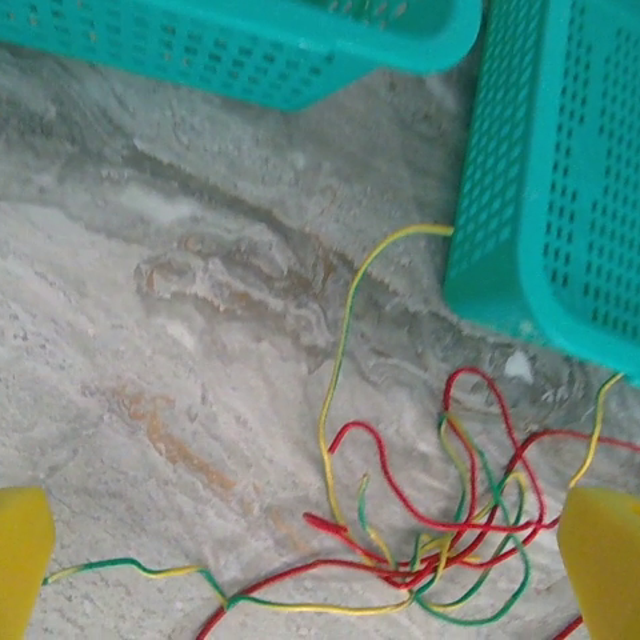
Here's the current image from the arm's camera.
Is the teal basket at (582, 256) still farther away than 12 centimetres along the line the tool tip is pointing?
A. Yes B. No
A.
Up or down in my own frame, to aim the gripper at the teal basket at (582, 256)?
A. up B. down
B.
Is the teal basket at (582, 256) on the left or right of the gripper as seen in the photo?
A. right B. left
A.
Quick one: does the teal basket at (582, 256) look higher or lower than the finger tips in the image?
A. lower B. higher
B.
